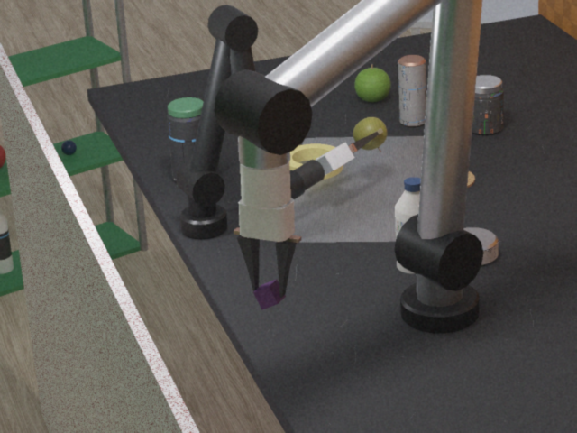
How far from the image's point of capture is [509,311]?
275.3 centimetres

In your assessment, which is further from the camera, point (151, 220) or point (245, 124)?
point (151, 220)

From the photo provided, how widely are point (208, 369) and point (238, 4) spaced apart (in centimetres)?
261.2

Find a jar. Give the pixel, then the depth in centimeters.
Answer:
(488, 105), 334.3 centimeters

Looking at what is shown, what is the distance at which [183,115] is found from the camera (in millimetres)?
3180

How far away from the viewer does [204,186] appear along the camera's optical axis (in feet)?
9.846

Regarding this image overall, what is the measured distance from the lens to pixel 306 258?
2955mm

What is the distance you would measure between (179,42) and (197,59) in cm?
19.3

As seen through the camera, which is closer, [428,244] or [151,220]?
[428,244]

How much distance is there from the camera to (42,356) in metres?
3.753

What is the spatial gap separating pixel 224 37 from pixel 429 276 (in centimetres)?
56.1

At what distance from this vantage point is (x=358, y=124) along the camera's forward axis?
3.156 meters

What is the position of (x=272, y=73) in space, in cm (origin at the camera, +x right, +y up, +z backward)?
(-2.2, 19.6, -241.3)

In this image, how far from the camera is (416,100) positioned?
3.403 metres

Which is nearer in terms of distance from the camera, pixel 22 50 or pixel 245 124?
pixel 245 124

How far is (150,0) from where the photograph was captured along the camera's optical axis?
21.615 ft

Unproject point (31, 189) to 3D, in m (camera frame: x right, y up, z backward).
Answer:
(-0.498, 0.051, -3.397)

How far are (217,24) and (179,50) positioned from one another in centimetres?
316.9
